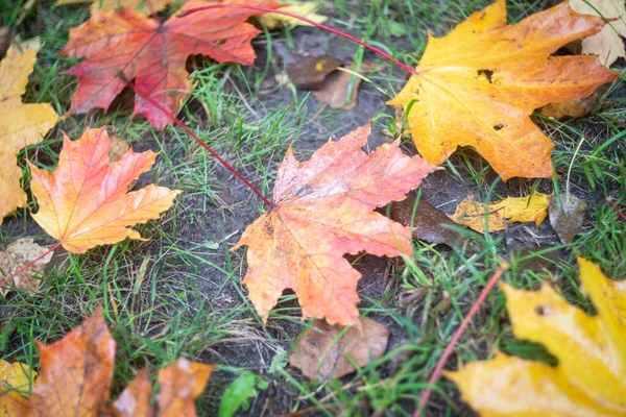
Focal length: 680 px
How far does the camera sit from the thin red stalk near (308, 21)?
18.8 inches or so.
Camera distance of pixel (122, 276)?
17.4 inches from the camera.
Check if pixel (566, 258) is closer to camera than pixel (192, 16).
yes
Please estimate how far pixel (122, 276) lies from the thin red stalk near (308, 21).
Approximately 8.5 inches.
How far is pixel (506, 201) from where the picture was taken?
17.1 inches, roughly.
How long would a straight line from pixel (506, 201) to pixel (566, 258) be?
About 2.0 inches, straight-line.
